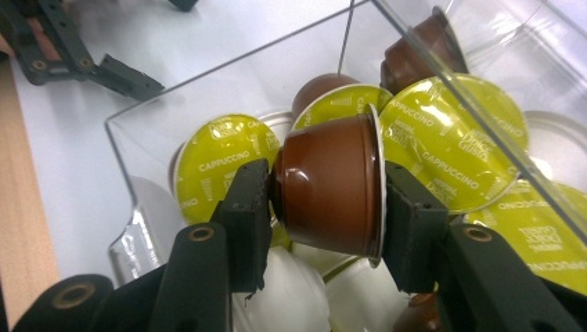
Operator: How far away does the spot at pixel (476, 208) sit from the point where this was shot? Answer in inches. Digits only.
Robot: 4.2
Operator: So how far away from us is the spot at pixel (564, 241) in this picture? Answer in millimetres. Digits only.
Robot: 100
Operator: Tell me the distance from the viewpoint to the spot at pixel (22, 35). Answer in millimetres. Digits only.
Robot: 161
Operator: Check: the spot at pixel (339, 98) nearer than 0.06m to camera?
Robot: No
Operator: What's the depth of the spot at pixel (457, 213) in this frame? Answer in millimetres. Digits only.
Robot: 110
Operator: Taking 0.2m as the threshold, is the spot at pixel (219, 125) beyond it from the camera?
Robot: No
